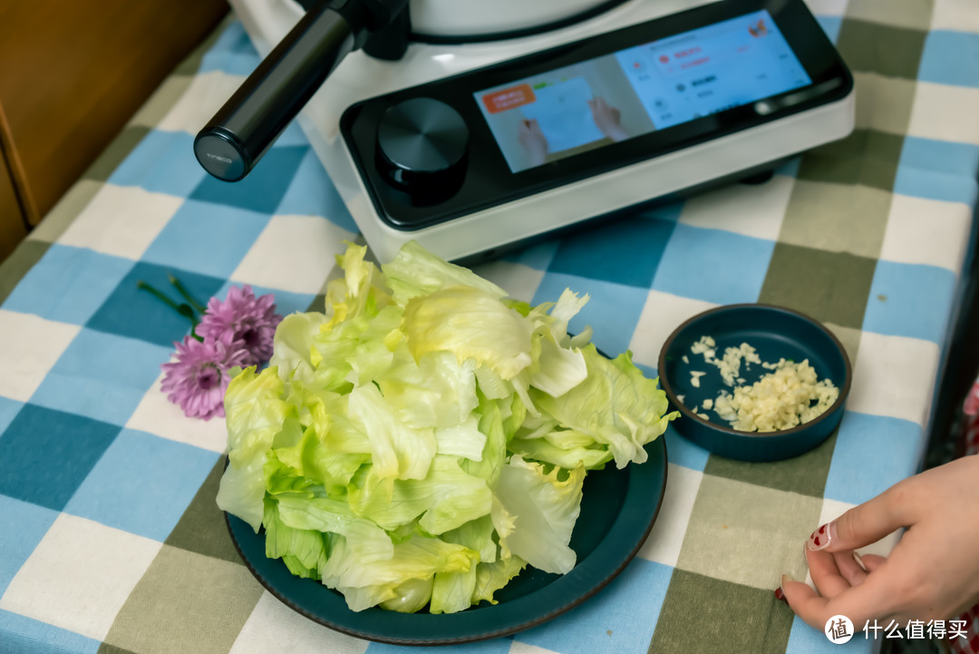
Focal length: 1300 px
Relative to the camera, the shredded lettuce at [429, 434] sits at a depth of 662mm.
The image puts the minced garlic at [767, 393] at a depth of 741mm.
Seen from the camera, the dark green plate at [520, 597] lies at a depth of 668mm.
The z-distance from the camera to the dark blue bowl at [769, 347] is 776mm.
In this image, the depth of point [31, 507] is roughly 753mm.
